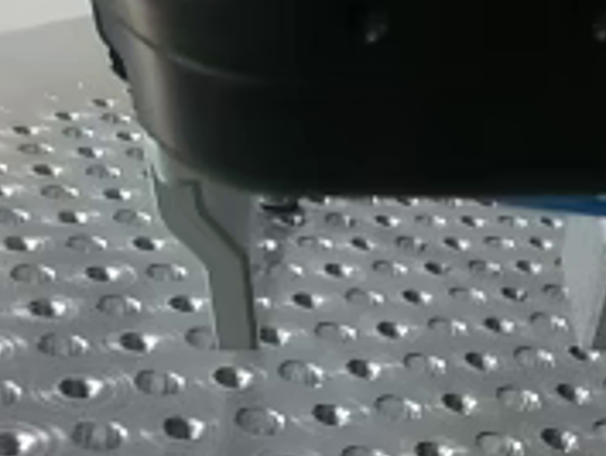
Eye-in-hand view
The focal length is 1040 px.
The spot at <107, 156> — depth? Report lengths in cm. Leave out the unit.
28.6

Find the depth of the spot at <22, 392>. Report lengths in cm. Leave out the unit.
17.7

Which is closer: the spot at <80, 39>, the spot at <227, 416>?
spot at <227, 416>

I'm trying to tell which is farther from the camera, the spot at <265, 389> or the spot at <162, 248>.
spot at <162, 248>

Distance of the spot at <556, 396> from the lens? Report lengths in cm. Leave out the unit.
21.1

